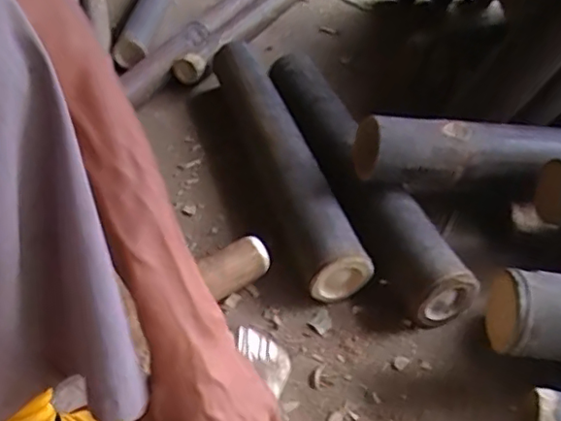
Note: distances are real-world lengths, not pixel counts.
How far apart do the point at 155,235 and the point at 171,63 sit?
0.730 meters

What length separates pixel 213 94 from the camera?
3.190 ft

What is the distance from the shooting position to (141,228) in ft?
1.188

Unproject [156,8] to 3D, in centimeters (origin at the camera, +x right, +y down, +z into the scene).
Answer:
(-25.0, -40.9, 119.5)

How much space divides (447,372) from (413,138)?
26.5 centimetres

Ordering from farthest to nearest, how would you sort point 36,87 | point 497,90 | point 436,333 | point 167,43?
point 167,43 > point 497,90 > point 436,333 > point 36,87

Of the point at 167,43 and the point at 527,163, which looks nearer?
the point at 527,163

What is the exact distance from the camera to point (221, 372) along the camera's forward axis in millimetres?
369

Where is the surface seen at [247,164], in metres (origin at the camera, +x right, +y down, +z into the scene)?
(-0.045, -0.064, 0.824)

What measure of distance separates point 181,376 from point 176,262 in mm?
69

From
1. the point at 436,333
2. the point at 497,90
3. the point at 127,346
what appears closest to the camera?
the point at 127,346

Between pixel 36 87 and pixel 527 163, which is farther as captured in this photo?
pixel 527 163

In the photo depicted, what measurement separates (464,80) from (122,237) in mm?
709

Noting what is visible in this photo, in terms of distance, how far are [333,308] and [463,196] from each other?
214 mm

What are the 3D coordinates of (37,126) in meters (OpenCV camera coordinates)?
(-0.114, -0.039, 0.278)

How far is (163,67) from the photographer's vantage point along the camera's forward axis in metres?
1.045

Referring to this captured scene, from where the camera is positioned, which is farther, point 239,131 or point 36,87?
point 239,131

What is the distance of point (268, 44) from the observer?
120.9 cm

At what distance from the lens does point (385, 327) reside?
0.669 m

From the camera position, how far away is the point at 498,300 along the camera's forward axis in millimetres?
551

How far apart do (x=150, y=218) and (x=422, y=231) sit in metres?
0.401

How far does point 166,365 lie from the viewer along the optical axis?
0.357 m

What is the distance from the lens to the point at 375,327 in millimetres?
667
